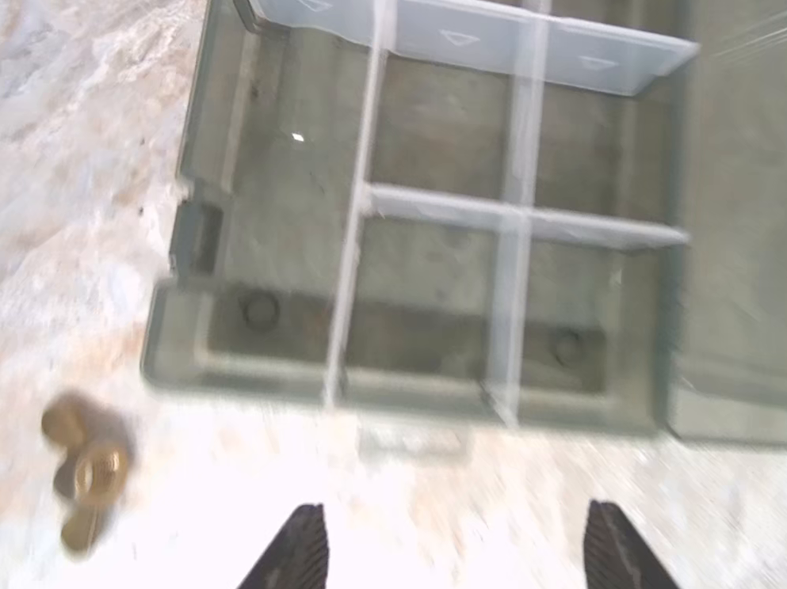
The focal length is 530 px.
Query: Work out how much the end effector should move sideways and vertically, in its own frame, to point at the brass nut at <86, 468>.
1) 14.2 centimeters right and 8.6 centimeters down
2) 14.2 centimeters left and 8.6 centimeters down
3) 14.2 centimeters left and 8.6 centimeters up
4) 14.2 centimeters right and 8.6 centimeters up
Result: 2) 14.2 centimeters left and 8.6 centimeters down
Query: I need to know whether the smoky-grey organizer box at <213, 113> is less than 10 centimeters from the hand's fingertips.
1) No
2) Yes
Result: 1) No
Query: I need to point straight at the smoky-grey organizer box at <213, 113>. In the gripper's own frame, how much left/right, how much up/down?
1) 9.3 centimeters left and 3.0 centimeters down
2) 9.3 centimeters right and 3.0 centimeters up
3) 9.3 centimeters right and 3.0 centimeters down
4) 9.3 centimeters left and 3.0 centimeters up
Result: 4) 9.3 centimeters left and 3.0 centimeters up
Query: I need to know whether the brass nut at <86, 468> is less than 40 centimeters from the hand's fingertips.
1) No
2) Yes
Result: 2) Yes
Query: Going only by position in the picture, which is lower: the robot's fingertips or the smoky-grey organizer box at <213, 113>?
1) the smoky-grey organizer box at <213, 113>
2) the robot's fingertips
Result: 2) the robot's fingertips
